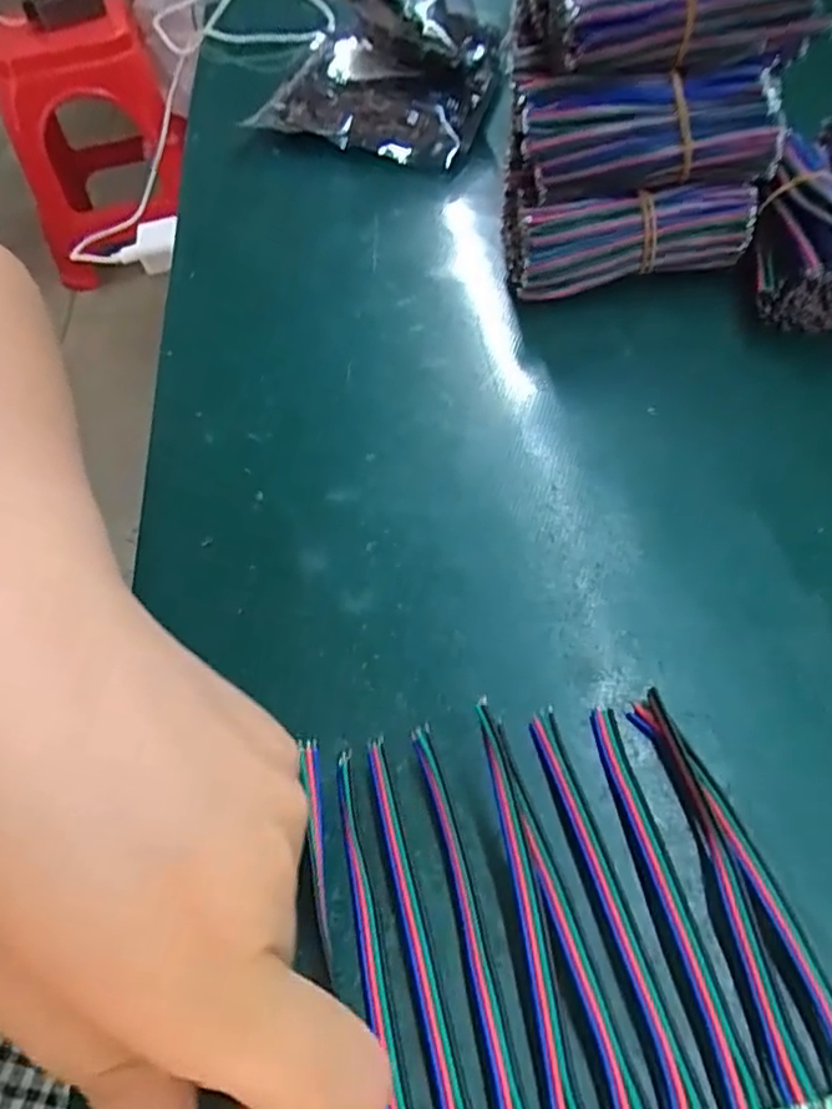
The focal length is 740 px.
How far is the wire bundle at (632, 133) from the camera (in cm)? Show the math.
Opposite edges: (515, 149), (783, 118)
Physical span ≈ 11.5 cm
Span in the image = √((783 − 515)² + (149 − 118)²) = 270 px
Depth = focal length × physical span / span in the image = 740 × 11.5 / 270 = 31.5 cm
